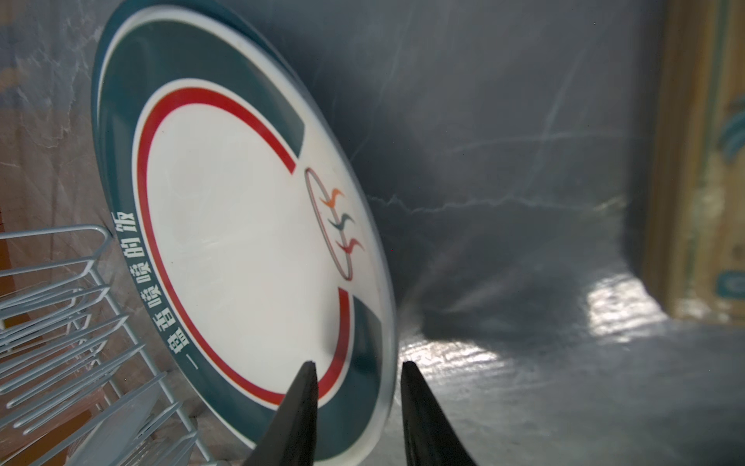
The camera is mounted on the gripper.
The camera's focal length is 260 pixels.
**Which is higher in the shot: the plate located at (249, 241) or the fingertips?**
In the shot, the plate located at (249, 241) appears higher than the fingertips.

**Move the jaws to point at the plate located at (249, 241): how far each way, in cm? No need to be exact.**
The move is 5 cm to the left and 3 cm up.

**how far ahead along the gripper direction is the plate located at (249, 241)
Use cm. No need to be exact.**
Approx. 4 cm.

